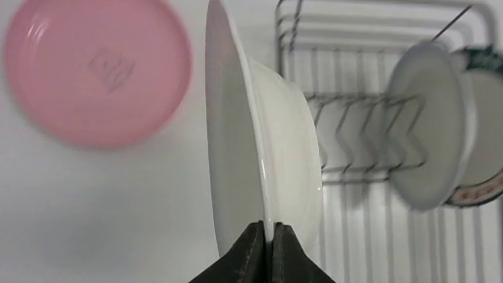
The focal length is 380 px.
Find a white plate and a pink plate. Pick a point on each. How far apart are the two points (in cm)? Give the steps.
White plate: at (425, 78), depth ≈ 41.7 cm
Pink plate: at (96, 53), depth ≈ 44.2 cm
Difference across the image ≈ 37.7 cm
Depth difference = 44.2 - 41.7 = 2.5 cm
Straight-line distance = sqrt(difference across the image^2 + depth difference^2) = sqrt(37.7^2 + 2.5^2) = 37.8 cm
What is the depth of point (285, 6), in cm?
49.2
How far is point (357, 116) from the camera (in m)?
0.504
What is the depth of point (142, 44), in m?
0.452
